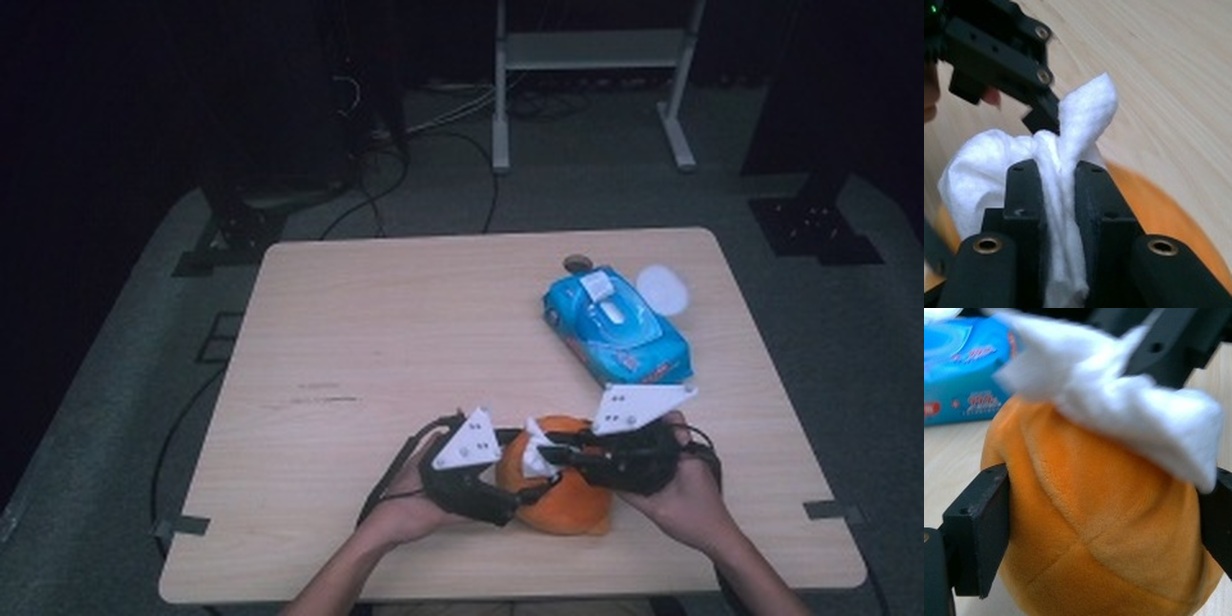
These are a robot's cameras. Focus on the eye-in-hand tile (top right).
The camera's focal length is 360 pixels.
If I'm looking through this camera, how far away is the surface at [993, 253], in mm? 62 mm
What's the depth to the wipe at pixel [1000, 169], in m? 0.086 m
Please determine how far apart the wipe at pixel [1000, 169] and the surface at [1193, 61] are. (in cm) 34.0 cm
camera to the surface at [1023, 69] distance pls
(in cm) 14.8 cm
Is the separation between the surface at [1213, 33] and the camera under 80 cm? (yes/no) yes
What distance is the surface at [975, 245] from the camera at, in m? 0.064 m
